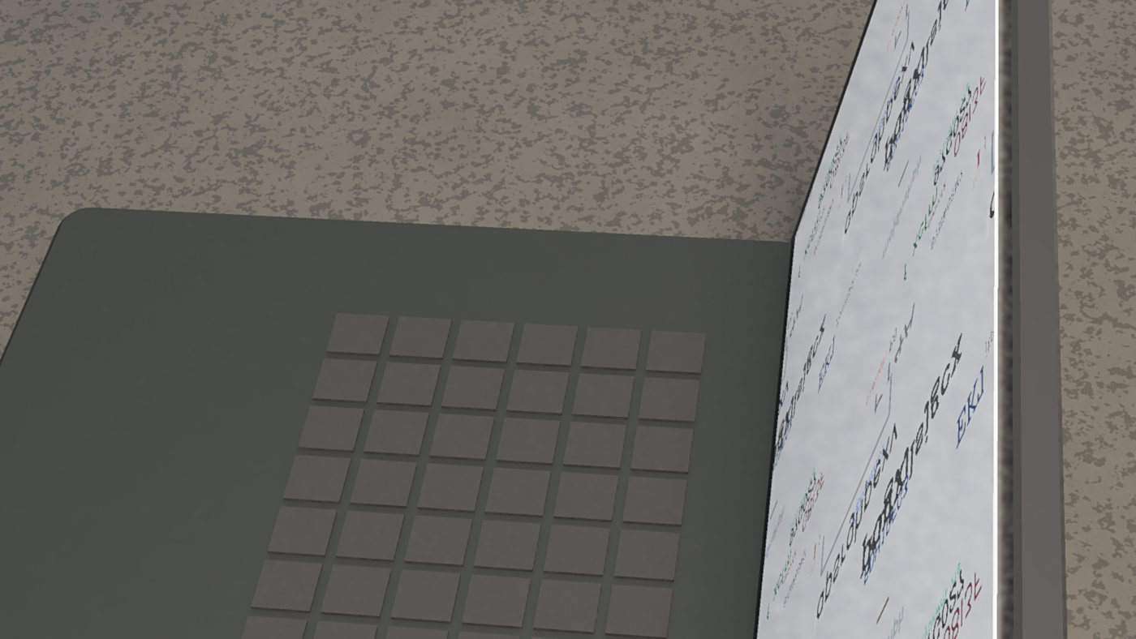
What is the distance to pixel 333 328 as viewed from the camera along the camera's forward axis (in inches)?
26.28

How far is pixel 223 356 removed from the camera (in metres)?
0.663

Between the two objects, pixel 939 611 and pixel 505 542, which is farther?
pixel 505 542

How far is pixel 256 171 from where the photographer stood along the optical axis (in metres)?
0.740

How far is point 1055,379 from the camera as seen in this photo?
356 mm

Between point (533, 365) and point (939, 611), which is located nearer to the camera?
point (939, 611)

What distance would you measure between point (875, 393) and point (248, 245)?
27.9 centimetres

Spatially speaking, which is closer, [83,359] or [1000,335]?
[1000,335]

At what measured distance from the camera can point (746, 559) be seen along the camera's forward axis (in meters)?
0.598

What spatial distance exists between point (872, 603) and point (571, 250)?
276 millimetres

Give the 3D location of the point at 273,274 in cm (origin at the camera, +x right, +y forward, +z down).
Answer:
(-9.1, 68.7, -1.4)

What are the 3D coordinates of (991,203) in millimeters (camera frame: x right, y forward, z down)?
(76, 400, -21)

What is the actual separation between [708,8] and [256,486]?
0.864 feet

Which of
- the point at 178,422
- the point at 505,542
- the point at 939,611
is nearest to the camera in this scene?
the point at 939,611

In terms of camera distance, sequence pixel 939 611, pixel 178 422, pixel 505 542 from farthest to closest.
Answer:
pixel 178 422
pixel 505 542
pixel 939 611

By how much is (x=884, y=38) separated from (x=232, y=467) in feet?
0.712

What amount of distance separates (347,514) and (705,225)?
163 mm

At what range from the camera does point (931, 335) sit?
428mm

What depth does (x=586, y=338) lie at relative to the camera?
658 millimetres

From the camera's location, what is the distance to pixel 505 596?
0.592 metres

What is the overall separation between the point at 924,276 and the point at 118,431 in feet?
0.931

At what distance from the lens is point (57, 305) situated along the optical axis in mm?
683

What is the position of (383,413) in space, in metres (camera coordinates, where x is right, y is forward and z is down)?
(-0.053, 0.642, 0.027)
